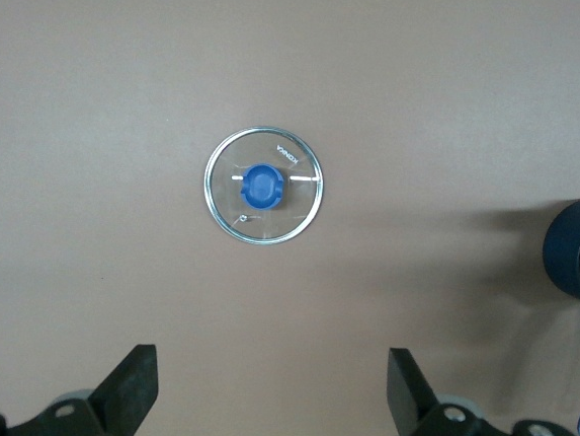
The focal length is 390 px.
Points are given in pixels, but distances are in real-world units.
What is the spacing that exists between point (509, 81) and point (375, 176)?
240 millimetres

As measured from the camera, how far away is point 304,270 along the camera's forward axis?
1.949ft

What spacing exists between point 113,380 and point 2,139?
59.8cm

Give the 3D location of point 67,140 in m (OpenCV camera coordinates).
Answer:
(-0.322, -0.112, 0.571)

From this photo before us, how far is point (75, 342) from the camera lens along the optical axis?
60.6 centimetres

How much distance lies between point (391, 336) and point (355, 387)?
0.101 meters

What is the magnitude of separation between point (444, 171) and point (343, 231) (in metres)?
0.175

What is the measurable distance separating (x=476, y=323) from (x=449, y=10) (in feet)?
1.536

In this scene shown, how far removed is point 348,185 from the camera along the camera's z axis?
580mm

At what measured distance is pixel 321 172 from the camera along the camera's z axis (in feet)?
1.892

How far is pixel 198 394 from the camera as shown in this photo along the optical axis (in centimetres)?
61.6

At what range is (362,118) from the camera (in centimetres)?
56.9

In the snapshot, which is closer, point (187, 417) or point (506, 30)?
point (506, 30)

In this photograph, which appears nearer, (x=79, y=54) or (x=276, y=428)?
(x=79, y=54)

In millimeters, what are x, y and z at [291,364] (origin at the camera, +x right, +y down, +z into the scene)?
(2, 229, 610)

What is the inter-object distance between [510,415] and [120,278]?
65.6cm

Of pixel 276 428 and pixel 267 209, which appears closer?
pixel 267 209

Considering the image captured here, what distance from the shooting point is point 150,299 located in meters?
0.598

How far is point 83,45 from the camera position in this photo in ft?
1.826

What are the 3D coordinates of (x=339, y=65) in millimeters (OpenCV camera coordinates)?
(71, -218, 561)

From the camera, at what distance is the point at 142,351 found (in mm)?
143
